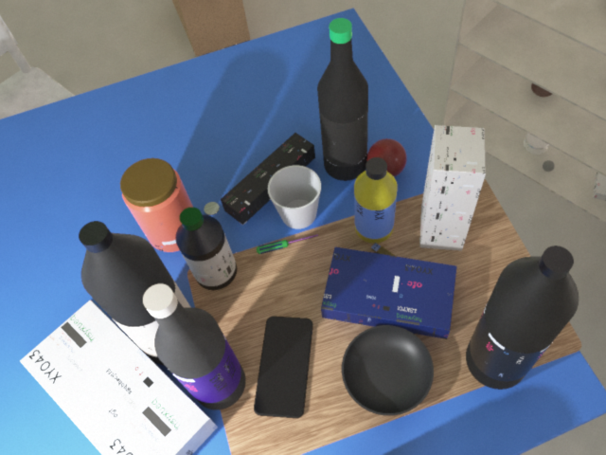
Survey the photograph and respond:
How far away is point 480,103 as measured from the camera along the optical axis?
76.70 inches

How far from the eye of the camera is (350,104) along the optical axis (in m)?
0.862

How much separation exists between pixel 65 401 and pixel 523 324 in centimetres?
59.6

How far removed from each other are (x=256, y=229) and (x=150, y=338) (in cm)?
27.5

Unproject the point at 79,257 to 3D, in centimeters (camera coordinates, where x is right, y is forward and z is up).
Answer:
(-36.2, 98.9, -4.8)

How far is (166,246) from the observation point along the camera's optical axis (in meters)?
0.958

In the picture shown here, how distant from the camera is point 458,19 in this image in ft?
8.048

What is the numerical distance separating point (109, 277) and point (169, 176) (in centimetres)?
24.5

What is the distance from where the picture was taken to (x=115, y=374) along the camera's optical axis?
2.710 feet

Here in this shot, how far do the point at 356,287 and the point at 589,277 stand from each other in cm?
125.2

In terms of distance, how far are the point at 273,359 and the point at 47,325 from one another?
354mm

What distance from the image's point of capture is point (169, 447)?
0.770m

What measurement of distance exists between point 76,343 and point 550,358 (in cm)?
67.3

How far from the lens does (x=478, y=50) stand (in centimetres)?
179.9

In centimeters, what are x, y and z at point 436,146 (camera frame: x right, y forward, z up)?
(17.7, 78.3, 10.8)

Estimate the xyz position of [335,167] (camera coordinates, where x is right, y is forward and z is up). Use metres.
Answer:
(0.055, 0.996, 0.101)

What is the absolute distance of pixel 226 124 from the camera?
1108 mm

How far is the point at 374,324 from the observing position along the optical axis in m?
0.876
